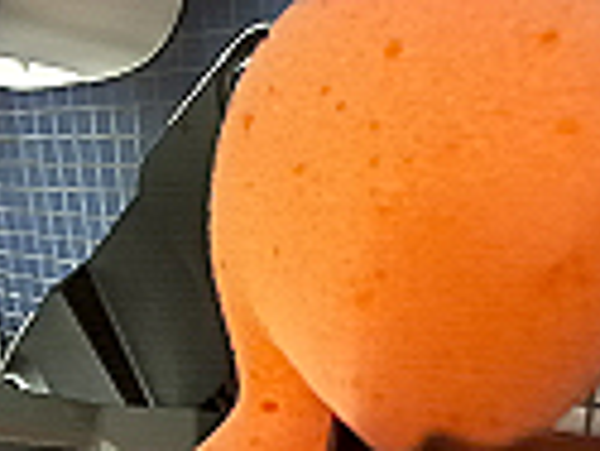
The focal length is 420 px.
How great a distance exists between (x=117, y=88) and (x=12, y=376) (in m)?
0.49

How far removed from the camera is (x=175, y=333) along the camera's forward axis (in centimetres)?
48.0

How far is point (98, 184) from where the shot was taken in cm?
82.4

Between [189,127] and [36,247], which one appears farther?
[36,247]

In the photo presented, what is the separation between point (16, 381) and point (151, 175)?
0.38 meters

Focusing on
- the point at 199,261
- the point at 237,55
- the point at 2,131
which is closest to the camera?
the point at 237,55

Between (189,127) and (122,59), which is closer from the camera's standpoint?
(189,127)

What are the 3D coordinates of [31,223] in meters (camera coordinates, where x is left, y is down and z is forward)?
(0.598, -0.005, 0.937)

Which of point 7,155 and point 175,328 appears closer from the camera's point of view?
point 175,328

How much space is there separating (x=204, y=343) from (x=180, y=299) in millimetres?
55

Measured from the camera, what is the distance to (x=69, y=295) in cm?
51.0

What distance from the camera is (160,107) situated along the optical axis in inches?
28.34

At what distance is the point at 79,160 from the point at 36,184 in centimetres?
15.4

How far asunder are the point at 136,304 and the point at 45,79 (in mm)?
568

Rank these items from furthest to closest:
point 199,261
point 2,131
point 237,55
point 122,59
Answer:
point 2,131, point 122,59, point 199,261, point 237,55

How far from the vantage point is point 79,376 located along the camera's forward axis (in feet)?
1.69

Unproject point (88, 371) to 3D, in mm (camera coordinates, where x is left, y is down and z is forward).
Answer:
(255, 177, 506)

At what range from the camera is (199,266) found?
1.429 feet

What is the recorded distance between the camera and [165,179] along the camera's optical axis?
42.1 centimetres

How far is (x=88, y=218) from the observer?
0.86m

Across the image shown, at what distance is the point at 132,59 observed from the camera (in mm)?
698

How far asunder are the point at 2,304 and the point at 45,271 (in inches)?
8.21

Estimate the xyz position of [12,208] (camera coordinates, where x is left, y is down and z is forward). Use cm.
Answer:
(65.3, -3.8, 95.5)
